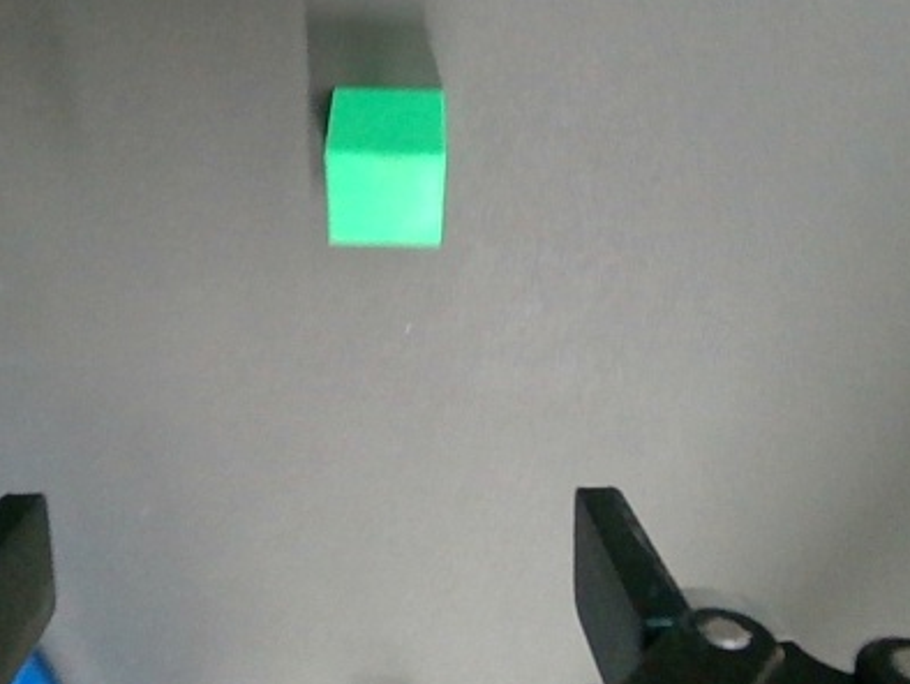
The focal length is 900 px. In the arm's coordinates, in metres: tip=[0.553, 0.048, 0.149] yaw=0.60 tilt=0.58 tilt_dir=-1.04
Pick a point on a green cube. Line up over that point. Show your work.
Green cube: pixel (389, 132)
Going straight down, the gripper lands at: (349, 168)
Error right in the picture ~ 0.011 m
Error up in the picture ~ 0.005 m
Picture right, in the arm's axes = (cos(yaw), sin(yaw)) = (cos(0.60), sin(0.60)) = (0.825, 0.565)
Picture up, in the arm's axes = (-sin(yaw), cos(yaw)) = (-0.565, 0.825)
Move = error right * picture right + error up * picture up = 0.011 * (0.825, 0.565) + 0.005 * (-0.565, 0.825) = (0.006, 0.010) m
Goal = tip + move = (0.553, 0.048) + (0.006, 0.010) = (0.559, 0.058) m
Length of the move = sqrt(0.006**2 + 0.010**2) = 0.012 m
Lined up to begin with (within 0.02 m)? 0.012 < 0.02, so yes
